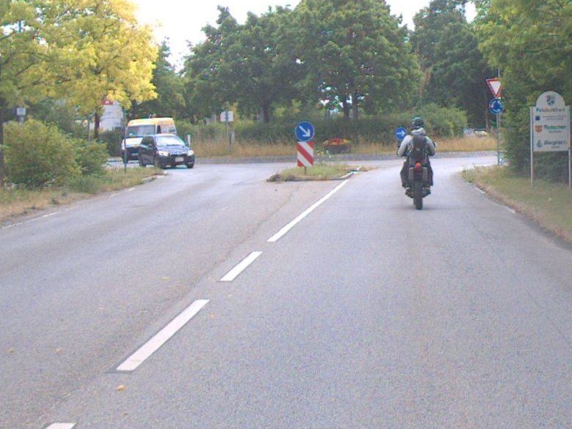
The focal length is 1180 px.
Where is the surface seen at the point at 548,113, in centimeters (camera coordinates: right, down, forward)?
(721, -262, 3202)

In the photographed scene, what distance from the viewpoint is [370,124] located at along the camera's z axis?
63.2m

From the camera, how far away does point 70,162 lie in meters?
34.3

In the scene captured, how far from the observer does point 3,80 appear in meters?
30.9

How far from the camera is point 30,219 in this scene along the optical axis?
2342 centimetres

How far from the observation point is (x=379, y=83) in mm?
60631

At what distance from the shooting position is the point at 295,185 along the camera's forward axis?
33.0 meters

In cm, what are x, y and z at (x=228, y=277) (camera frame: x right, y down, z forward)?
(-59, 62, 1249)

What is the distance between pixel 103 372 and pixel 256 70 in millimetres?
58781

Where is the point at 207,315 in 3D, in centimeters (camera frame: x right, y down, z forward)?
(-63, 79, 988)

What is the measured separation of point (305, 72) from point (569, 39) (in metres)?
42.3

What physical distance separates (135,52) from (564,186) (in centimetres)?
1500

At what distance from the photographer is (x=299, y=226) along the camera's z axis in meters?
19.1

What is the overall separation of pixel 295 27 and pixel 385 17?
4.86 metres

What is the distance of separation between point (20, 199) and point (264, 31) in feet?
139

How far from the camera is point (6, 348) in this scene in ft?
28.3

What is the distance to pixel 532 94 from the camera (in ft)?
113
